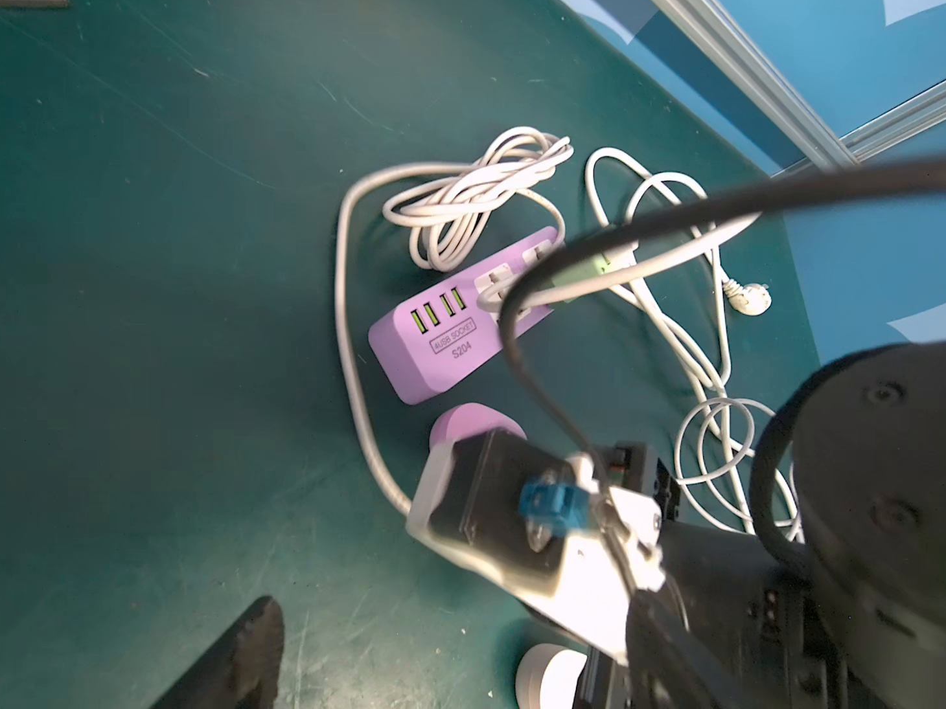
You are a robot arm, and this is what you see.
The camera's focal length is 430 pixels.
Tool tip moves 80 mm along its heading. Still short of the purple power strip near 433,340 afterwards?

Yes.

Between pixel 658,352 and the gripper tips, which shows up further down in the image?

The gripper tips are further down in the image.

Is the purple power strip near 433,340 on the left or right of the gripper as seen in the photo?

Left, judging by the image.

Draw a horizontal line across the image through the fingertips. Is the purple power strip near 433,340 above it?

Yes.

